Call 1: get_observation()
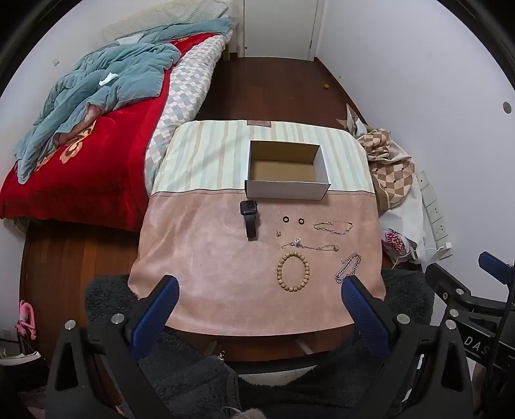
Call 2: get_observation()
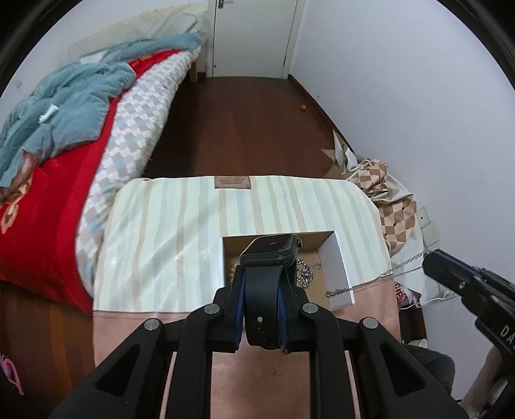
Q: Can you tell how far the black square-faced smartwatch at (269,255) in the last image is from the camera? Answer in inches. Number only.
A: 4.4
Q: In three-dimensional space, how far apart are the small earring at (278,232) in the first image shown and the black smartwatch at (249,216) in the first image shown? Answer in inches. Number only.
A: 3.0
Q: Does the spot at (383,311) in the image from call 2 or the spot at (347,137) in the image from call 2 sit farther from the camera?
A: spot at (347,137) in the image from call 2
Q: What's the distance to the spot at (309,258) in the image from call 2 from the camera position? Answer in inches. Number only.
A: 13.5
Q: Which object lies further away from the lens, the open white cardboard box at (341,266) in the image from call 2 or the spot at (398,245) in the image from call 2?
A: spot at (398,245) in the image from call 2
